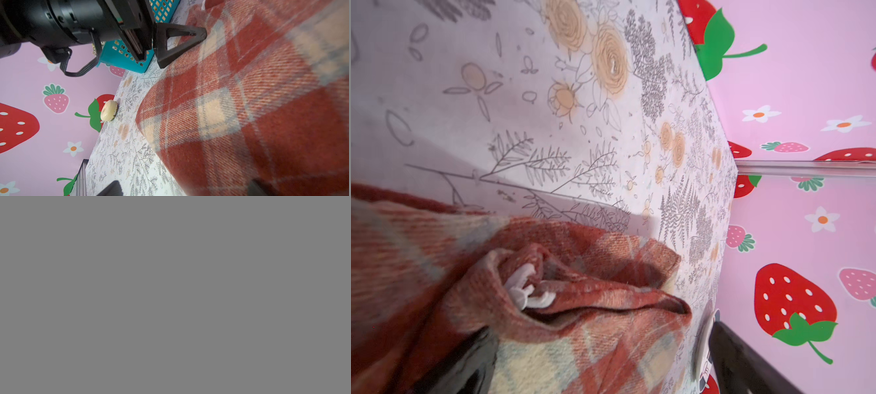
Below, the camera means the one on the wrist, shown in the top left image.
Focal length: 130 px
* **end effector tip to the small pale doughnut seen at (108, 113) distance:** 15.9 inches
